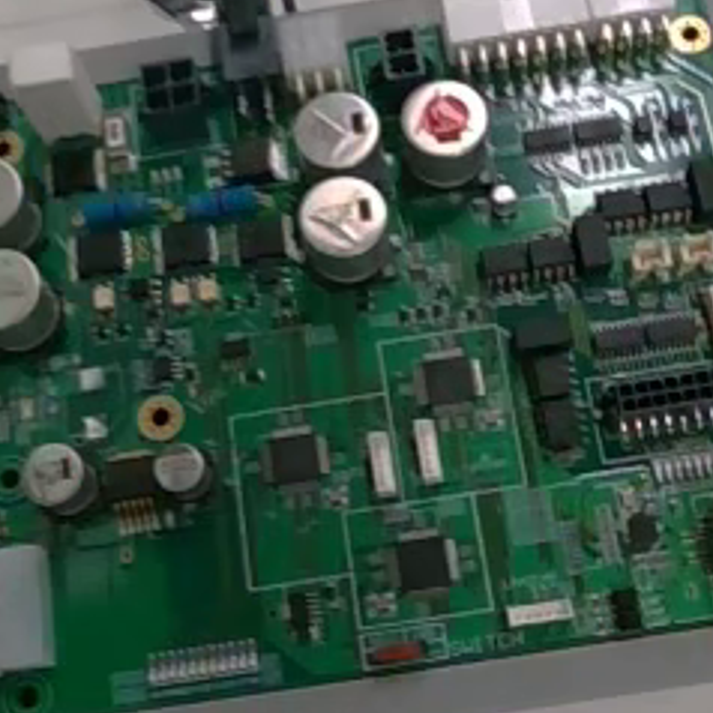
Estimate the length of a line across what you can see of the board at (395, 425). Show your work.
Actual size: about 13.1 cm
Edges: (342, 55), (430, 666)
Apparent size = sqrt((430 - 342)^2 + (666 - 55)^2) = 617 px
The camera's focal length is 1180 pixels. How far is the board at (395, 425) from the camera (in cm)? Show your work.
Distance from the camera = focal length * actual size / apparent size = 1180 * 13.1 / 617 = 25.1 cm
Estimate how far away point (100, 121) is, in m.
0.27
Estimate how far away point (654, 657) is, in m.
0.23
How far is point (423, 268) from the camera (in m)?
0.25
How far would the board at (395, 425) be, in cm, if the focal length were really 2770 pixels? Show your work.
Distance from the camera = focal length * actual size / apparent size = 2770 * 13.1 / 617 = 58.8 cm
